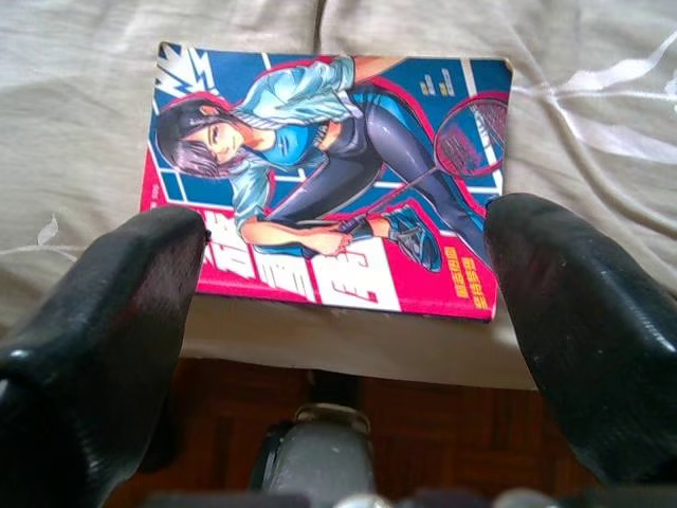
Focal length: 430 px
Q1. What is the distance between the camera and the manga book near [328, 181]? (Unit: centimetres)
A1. 24.8 centimetres

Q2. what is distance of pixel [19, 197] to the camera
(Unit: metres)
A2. 0.272 metres

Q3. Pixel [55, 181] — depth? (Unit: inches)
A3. 10.7 inches

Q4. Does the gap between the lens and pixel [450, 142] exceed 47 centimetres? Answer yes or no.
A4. No

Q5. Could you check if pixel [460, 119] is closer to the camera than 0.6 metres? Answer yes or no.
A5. Yes

